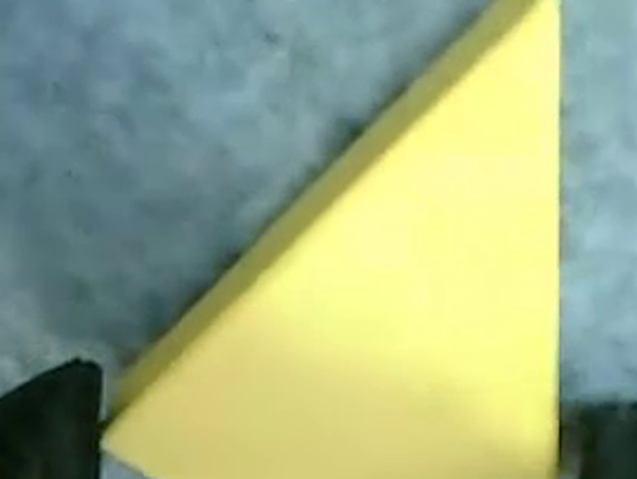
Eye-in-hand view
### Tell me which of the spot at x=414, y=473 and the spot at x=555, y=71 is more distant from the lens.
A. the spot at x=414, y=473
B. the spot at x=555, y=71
A

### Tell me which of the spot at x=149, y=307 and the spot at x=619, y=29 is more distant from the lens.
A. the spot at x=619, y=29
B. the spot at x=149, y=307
B

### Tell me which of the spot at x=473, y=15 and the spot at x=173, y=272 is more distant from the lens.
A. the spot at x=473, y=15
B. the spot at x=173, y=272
B

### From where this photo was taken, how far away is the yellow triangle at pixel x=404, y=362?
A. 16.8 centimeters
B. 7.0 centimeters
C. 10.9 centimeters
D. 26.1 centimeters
C

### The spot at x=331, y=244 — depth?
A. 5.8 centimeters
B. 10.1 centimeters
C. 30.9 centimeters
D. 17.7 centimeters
B

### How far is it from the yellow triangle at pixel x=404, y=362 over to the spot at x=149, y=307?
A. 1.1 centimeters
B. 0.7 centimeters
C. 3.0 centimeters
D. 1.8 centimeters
C

